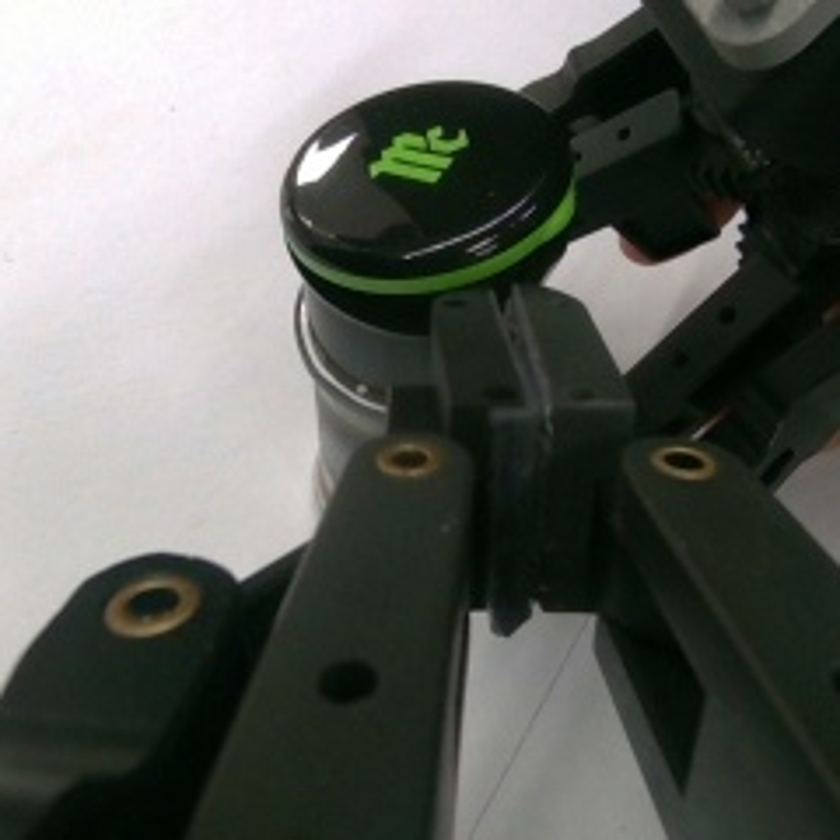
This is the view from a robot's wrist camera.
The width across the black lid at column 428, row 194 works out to 4 cm.
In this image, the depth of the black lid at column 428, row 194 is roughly 10 cm.
